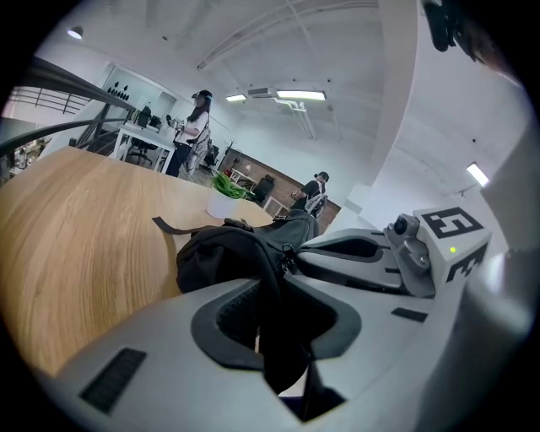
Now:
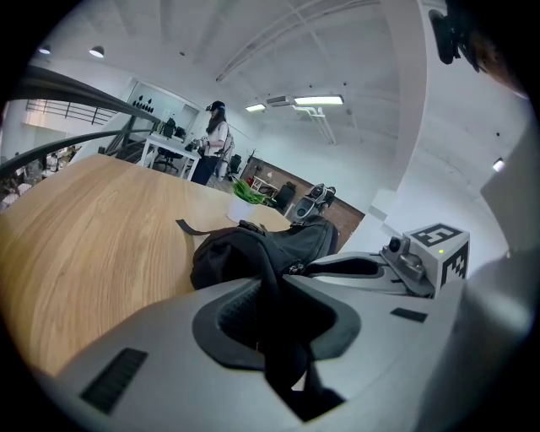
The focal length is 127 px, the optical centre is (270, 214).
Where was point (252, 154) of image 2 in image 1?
[230, 146]
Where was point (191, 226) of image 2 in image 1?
[169, 224]
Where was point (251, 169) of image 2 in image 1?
[228, 161]
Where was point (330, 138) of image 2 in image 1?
[309, 133]
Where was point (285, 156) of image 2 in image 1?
[264, 149]
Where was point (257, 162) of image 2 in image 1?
[236, 154]
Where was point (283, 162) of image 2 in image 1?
[262, 155]
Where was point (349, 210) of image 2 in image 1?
[326, 203]
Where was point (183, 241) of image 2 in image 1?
[163, 242]
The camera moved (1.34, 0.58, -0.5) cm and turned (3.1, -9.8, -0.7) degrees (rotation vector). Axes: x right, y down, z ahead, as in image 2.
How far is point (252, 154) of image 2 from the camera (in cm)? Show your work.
In image 1: (230, 146)
Lens distortion: too large to triangulate
Depth by eye: about 531.9 cm
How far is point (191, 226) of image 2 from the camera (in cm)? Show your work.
In image 1: (169, 224)
Lens distortion: too large to triangulate
Depth by eye: about 31.4 cm
